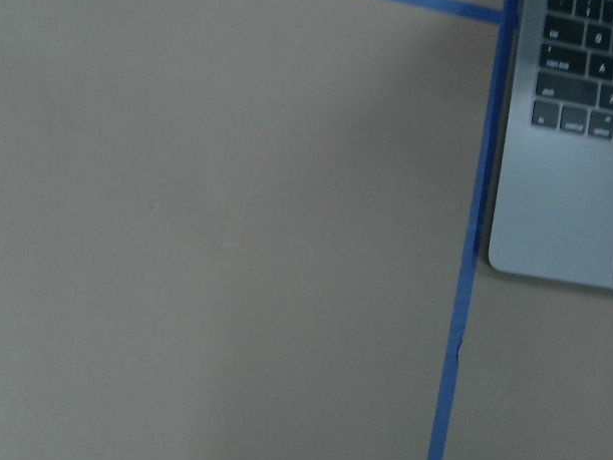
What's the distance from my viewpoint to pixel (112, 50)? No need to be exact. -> 0.27 m.
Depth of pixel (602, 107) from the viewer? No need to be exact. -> 0.29 m.
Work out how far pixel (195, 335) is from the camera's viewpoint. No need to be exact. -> 0.27 m.
